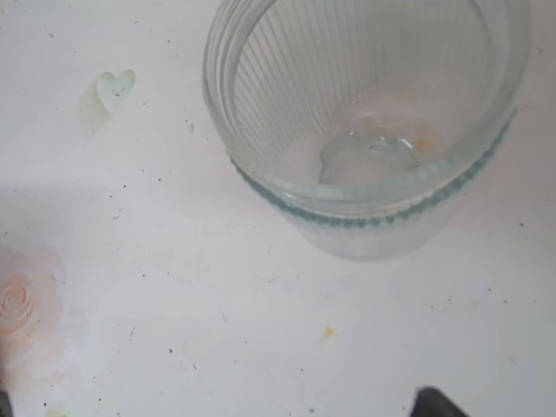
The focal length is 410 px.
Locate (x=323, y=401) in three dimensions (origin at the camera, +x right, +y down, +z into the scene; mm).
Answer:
(19, 87, 217)

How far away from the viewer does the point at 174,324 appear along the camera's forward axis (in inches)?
9.46

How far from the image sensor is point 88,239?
0.265m

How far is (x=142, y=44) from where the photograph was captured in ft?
0.943

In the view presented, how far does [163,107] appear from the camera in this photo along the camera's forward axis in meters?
0.272

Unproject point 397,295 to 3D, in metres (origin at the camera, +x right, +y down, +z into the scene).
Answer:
(0.056, 0.039, 0.220)

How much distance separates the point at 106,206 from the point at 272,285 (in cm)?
12.4

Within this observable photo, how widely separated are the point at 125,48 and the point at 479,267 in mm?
260

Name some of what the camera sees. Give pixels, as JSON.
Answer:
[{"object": "lidless jar", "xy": [368, 74]}]

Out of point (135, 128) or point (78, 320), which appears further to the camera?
point (135, 128)

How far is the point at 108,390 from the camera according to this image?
241mm

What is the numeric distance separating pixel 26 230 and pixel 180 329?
0.464 feet

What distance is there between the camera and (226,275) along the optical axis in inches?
9.44

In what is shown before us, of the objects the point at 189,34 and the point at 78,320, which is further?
the point at 189,34

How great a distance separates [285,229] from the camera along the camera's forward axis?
0.237 metres

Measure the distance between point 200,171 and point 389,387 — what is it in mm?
148

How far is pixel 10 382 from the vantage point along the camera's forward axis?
0.839 ft

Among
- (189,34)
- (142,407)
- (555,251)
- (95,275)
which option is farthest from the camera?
(189,34)
